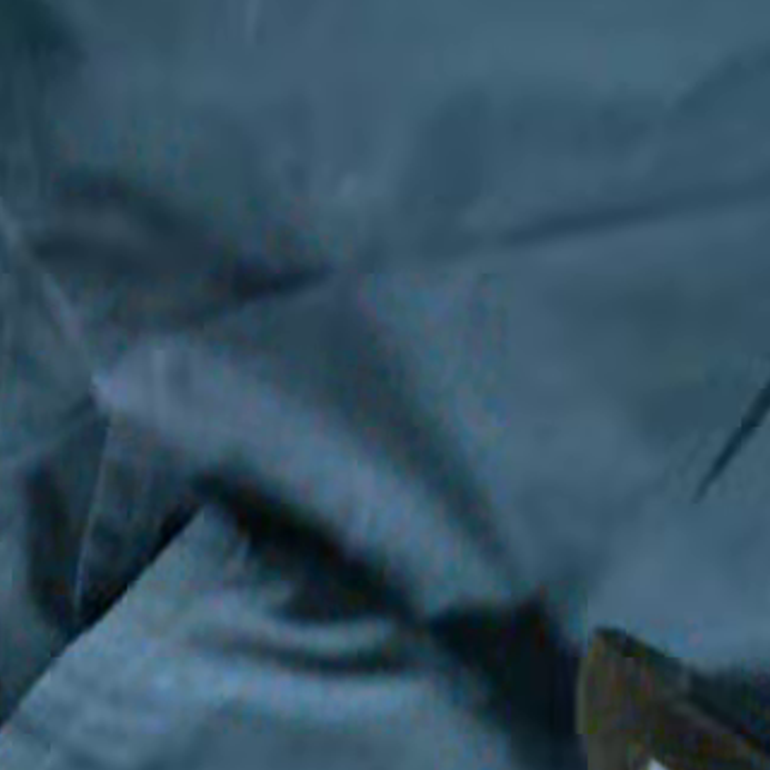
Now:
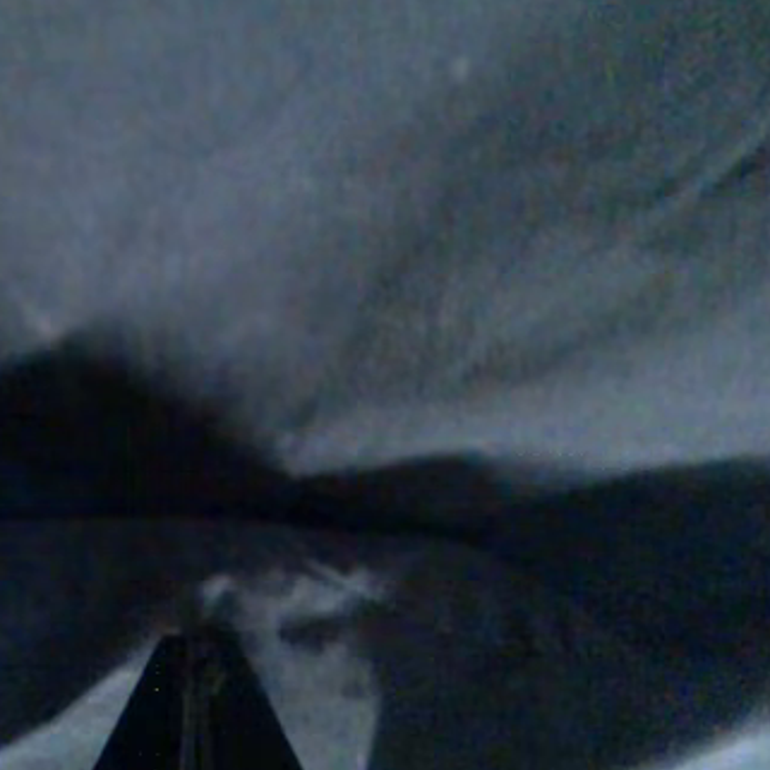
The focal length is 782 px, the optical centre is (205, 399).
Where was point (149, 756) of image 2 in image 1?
on the gripper
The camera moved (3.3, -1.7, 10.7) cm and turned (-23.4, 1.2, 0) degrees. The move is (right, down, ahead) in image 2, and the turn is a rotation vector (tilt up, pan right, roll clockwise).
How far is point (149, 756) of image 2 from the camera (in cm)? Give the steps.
Match in image 1: it moves with the camera, so can't triangulate
Depth ~ 6.5 cm
